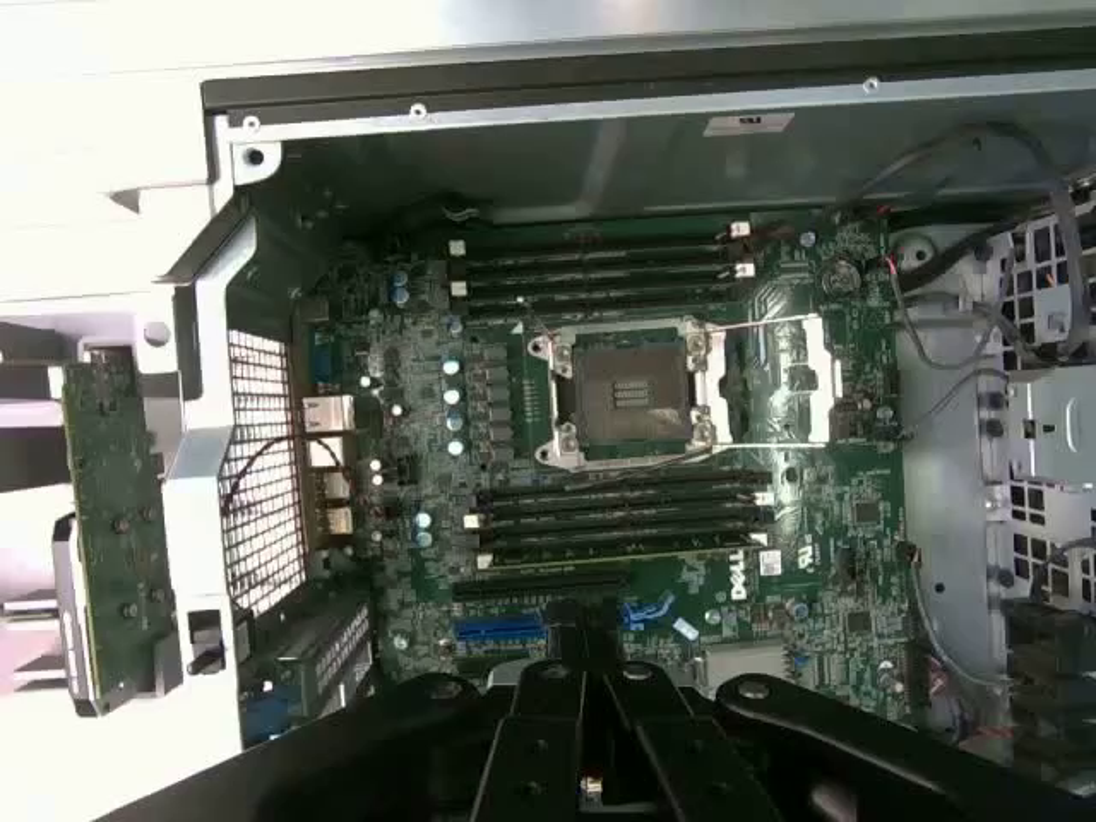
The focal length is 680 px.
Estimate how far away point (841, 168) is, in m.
0.294
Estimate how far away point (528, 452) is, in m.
0.354
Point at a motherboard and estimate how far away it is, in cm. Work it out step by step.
Pixel: (634, 415)
Edges: (316, 491), (900, 463)
Size in pixels = √((900 - 316)² + (491 - 463)²) = 585 px
Real size ≈ 30.6 cm
Depth = focal length × real size / size in pixels = 680 × 30.6 / 585 = 35.6 cm
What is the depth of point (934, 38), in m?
0.205
